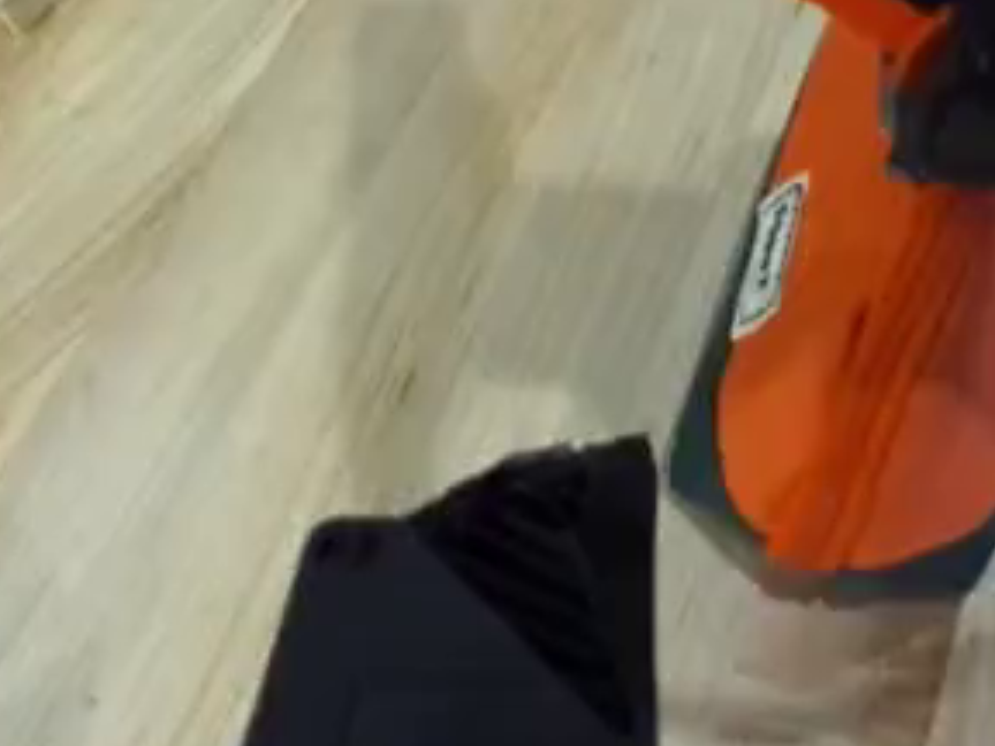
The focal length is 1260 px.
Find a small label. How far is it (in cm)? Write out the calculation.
Position in the image: (758, 305)
Edges: (751, 333), (784, 185)
Span in pixels = sqrt((784 - 751)^2 + (333 - 185)^2) = 152 px
Real span ≈ 3.2 cm
Depth = focal length * real span / span in pixels = 1260 * 3.2 / 152 = 26.5 cm
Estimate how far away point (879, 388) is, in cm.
23.3
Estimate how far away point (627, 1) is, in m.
0.374
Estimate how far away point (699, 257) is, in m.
0.335
